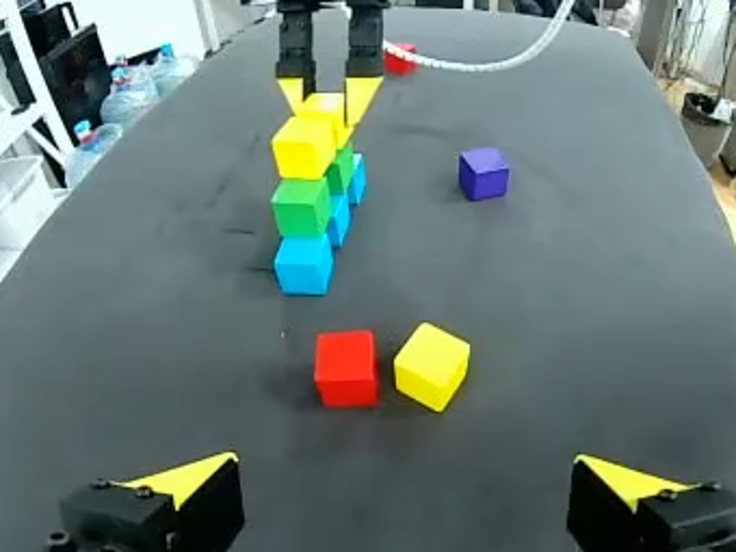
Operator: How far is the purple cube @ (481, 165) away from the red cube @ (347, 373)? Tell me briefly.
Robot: Estimated: 0.201 metres.
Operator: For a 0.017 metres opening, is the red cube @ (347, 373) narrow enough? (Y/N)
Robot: N
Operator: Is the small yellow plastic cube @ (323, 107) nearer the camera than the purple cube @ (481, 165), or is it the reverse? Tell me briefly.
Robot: The small yellow plastic cube is in front.
